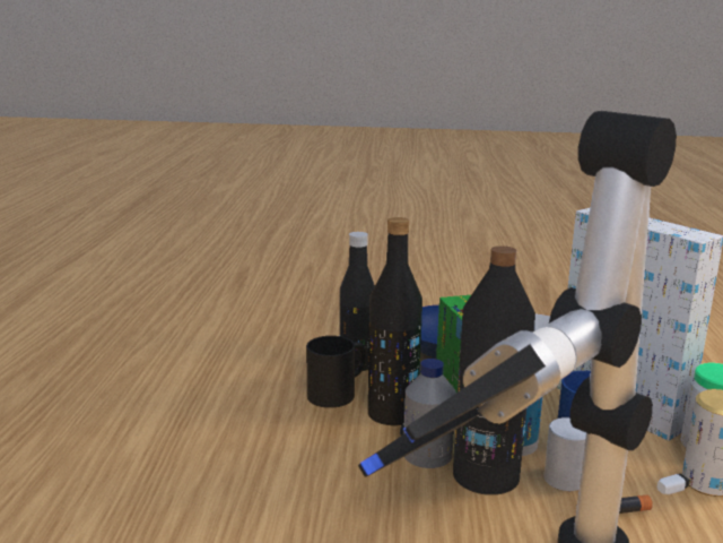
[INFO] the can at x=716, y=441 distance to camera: 93cm
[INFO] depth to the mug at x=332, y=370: 114cm
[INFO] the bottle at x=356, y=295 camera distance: 123cm
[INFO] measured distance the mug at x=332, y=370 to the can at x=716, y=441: 53cm
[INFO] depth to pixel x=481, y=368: 60cm
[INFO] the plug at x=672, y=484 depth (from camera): 95cm
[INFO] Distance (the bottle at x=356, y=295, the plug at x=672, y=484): 54cm
